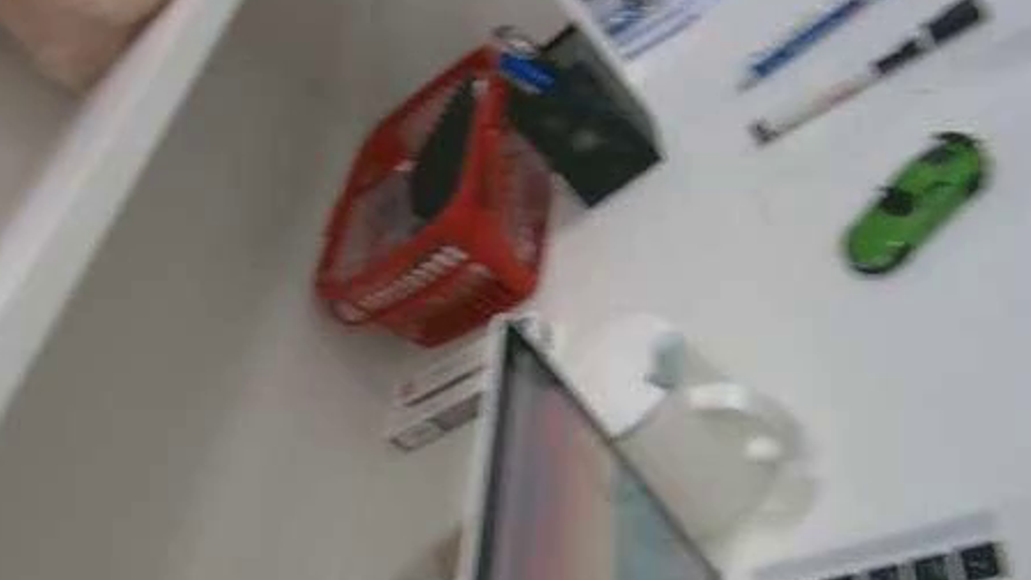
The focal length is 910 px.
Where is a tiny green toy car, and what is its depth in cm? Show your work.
Position in the image: (944, 178)
Edges: (893, 180), (937, 228)
Apparent size = sqrt((937 - 893)**2 + (228 - 180)**2) = 65 px
Actual size ~ 3.4 cm
Distance from the camera = focal length * actual size / apparent size = 910 * 3.4 / 65 = 47.6 cm
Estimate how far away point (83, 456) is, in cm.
57.4
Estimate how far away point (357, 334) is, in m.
0.80
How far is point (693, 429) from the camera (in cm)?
43.0
